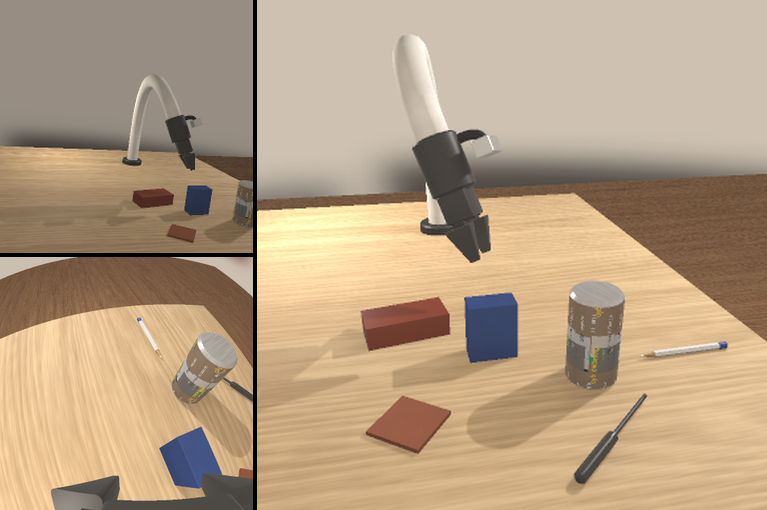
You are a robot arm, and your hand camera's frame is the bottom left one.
Given the wrist camera frame, should the end effector be moved up or down to point directly at the can? Answer in a sentence.
=> To be aimed dead at the can, I should move in my camera view up.
aim check on the box seen at (189, 459), tolerance 2 centimetres
True or false?
=> False
How far ahead of the fingertips is the box seen at (189, 459), measured along the gripper's pointing direction? Answer in a sentence.
=> The fingertips would draw level with the box seen at (189, 459) after a forward move of 5.1 centimetres.
Tell me the along-axis distance from the gripper's tips to the can. Answer in a sentence.
=> The forward distance from the fingertips along the gripper's pointing direction to the can is 8.3 centimetres.
What move in the gripper's own frame would carry the fingertips to the screwdriver? Answer in a sentence.
=> To bring the fingertips to the screwdriver, the gripper must move 19.9 centimetres right, 9.5 centimetres up and 20.5 centimetres forward.
Would you say the pencil is less than 20 centimetres from the gripper's fingertips? True or false?
=> False
